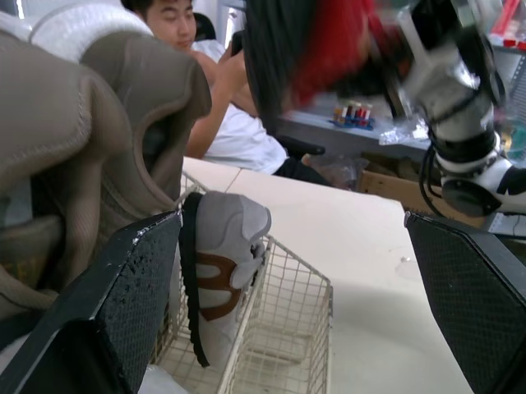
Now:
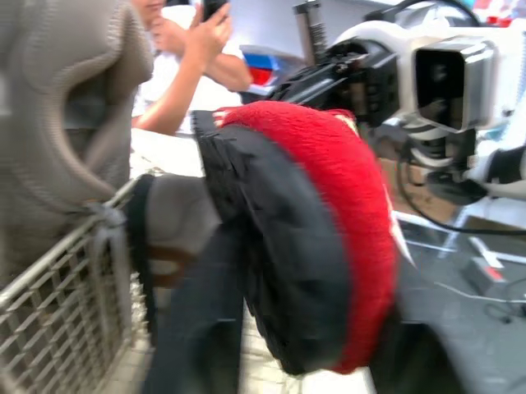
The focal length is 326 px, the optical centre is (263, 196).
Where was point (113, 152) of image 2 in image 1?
[172, 172]
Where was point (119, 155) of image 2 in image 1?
[175, 175]
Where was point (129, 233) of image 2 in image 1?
[181, 240]
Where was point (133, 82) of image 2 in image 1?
[196, 117]
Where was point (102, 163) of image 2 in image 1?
[164, 181]
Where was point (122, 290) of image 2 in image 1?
[173, 289]
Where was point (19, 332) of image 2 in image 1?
hidden
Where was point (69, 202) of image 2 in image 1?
[140, 212]
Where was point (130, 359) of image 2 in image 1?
[169, 358]
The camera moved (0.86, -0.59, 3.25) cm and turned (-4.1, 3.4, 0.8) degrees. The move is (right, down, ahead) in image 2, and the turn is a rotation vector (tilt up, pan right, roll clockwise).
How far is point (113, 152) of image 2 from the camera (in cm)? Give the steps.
In image 1: (172, 172)
Lens distortion: small
Corrected for the turn = (172, 172) rotated by (4.1, -3.4, -0.8) degrees = (149, 149)
Parallax in x = 149 - 113 = 36 px
Pixels from centre = 149 - 263 = -114 px
Depth = (focal length * move right - pixels from centre * move ahead) / parallax = (326 * 0.86 - (-114) * 3.25) / 36 = (280.36 - (-370.5)) / 36 = 650.86 / 36 = 18.1 cm
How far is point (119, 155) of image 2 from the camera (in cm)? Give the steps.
In image 1: (175, 175)
Lens distortion: small
Corrected for the turn = (175, 175) rotated by (4.1, -3.4, -0.8) degrees = (153, 152)
Parallax in x = 153 - 119 = 34 px
Pixels from centre = 153 - 263 = -110 px
Depth = (focal length * move right - pixels from centre * move ahead) / parallax = (326 * 0.86 - (-110) * 3.25) / 34 = (280.36 - (-357.5)) / 34 = 637.86 / 34 = 18.8 cm
